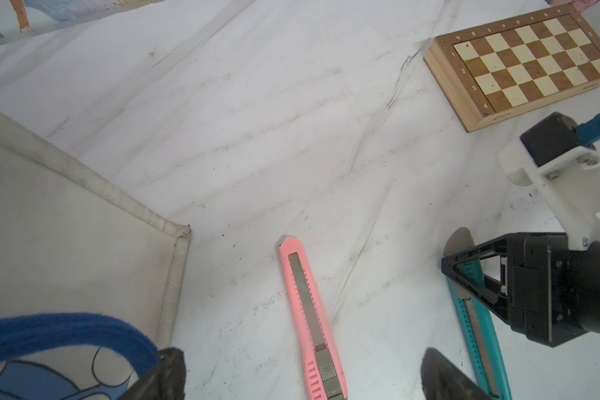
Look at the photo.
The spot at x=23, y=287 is one hundred eighteen millimetres above the table.
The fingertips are one hundred fifty-two millimetres off the table.
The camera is two hundred fifty-eight millimetres above the table.
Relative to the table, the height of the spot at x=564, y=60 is twenty-eight millimetres.
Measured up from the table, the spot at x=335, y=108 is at zero millimetres.
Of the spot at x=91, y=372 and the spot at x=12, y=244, the spot at x=12, y=244 is higher.
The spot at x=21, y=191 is one hundred thirty-three millimetres above the table.
